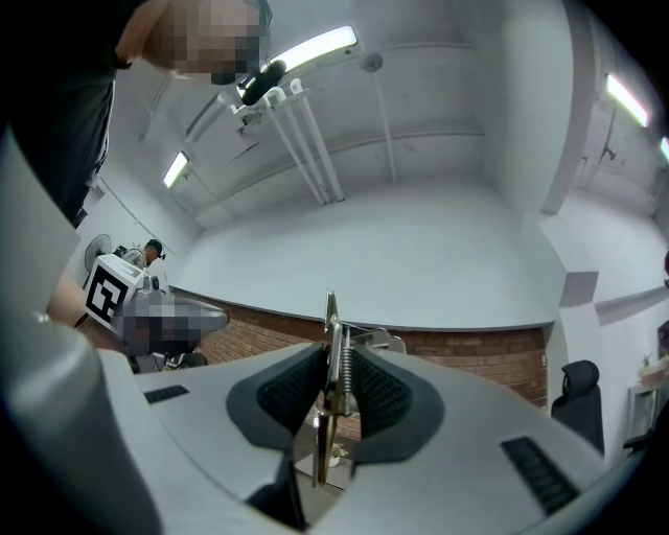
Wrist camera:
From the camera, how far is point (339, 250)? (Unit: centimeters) 129.3 cm.
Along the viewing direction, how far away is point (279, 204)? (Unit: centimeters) 233.2 cm.
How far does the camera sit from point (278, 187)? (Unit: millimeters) 2117 mm.
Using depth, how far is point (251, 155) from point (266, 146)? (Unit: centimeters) 29.3 cm.
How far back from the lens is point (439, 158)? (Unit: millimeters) 1325 mm.
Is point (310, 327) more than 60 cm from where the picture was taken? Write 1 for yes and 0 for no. 1
